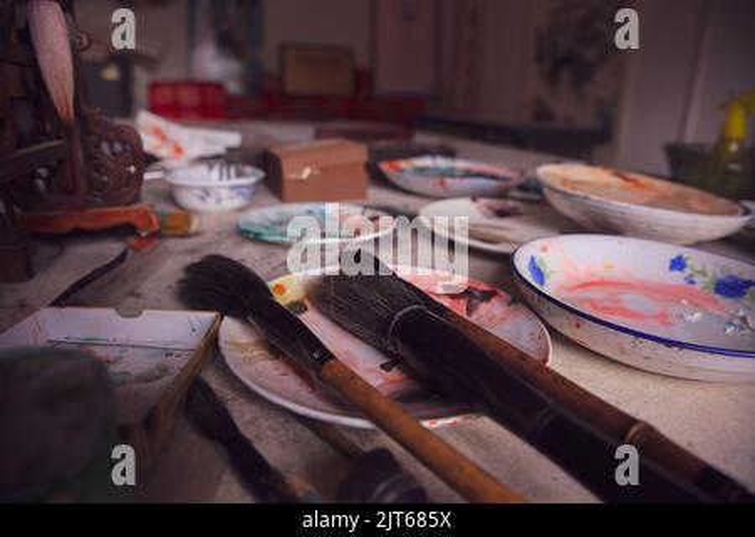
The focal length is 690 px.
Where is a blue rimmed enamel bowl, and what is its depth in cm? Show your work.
Location: (452, 177)
Edge pixels: (380, 168), (524, 180)
Size in pixels = sqrt((524 - 380)^2 + (180 - 168)^2) = 144 px
Actual size: about 17.3 cm
Depth = focal length * actual size / size in pixels = 690 * 17.3 / 144 = 82.9 cm
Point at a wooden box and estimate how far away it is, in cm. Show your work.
Location: (319, 170)
Edge pixels: (267, 172), (366, 170)
Size in pixels = sqrt((366 - 267)^2 + (172 - 170)^2) = 99 px
Actual size: about 11.5 cm
Depth = focal length * actual size / size in pixels = 690 * 11.5 / 99 = 80.2 cm
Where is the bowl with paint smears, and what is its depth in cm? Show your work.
Location: (369, 358)
Edge pixels: (232, 368), (544, 328)
Size in pixels = sqrt((544 - 232)^2 + (368 - 328)^2) = 315 px
Actual size: about 20.4 cm
Depth = focal length * actual size / size in pixels = 690 * 20.4 / 315 = 44.7 cm
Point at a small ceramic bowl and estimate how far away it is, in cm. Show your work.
Location: (638, 205)
Edge pixels: (542, 185), (744, 225)
Size in pixels = sqrt((744 - 542)^2 + (225 - 185)^2) = 206 px
Actual size: about 19.2 cm
Depth = focal length * actual size / size in pixels = 690 * 19.2 / 206 = 64.3 cm
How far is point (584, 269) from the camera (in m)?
0.58
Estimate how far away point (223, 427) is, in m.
0.41
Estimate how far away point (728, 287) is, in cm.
55.5
